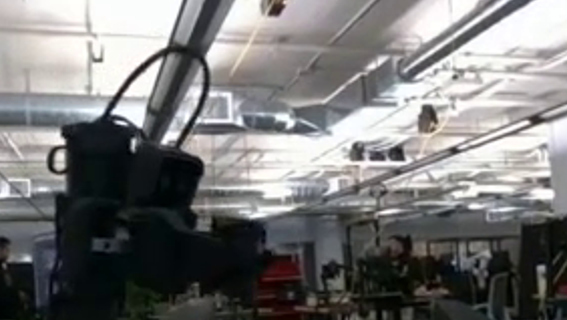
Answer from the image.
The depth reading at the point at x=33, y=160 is 5.22 meters.
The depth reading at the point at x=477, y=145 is 5.98 meters.
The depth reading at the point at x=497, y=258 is 5.91 meters.
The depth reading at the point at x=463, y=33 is 4.33 meters.
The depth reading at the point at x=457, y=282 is 5.81 meters.
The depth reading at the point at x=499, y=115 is 5.96 meters.
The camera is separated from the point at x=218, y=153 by 5.87 meters.
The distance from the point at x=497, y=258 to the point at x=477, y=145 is 1.04 meters.
